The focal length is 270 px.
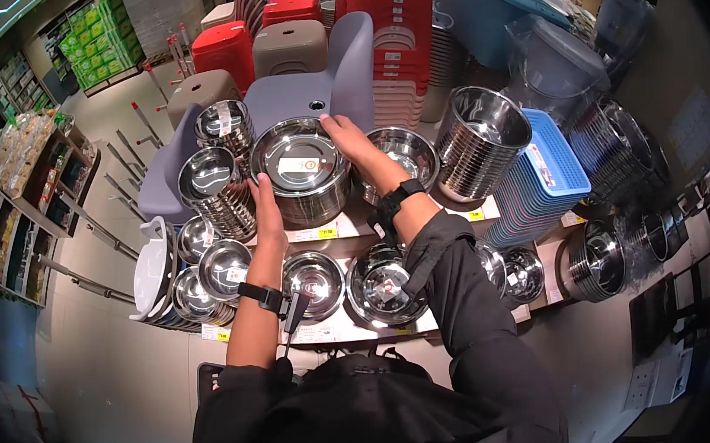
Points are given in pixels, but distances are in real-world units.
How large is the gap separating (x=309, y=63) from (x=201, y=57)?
59.1 centimetres

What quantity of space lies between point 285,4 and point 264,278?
1.207 meters

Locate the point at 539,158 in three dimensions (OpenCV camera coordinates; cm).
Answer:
(49.3, -15.8, 56.7)

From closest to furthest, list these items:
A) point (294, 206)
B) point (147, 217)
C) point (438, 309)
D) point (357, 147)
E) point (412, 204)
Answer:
point (438, 309)
point (412, 204)
point (357, 147)
point (294, 206)
point (147, 217)

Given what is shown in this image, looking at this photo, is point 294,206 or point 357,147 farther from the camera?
point 294,206

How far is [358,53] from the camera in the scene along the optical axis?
45.0cm

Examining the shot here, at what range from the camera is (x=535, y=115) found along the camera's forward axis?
58.0cm

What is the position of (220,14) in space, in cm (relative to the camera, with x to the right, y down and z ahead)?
(-71.8, -111.3, 96.5)

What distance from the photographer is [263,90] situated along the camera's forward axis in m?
0.696

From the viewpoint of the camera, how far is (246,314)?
0.355 metres

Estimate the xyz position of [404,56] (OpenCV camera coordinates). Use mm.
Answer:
(180, -568, 782)

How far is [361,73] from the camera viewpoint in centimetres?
48.3

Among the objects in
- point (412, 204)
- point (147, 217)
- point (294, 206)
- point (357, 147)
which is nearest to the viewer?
point (412, 204)

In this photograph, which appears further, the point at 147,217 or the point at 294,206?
the point at 147,217

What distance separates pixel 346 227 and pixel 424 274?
29.8 centimetres

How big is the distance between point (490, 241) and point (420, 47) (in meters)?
0.672

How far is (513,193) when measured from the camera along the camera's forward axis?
52.5cm

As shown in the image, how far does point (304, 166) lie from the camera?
0.493m

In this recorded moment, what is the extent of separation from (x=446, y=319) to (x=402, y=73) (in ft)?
2.837

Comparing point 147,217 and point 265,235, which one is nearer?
point 265,235

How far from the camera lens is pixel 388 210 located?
38.3cm

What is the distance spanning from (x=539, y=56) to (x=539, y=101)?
0.142 meters

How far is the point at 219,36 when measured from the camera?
899 mm
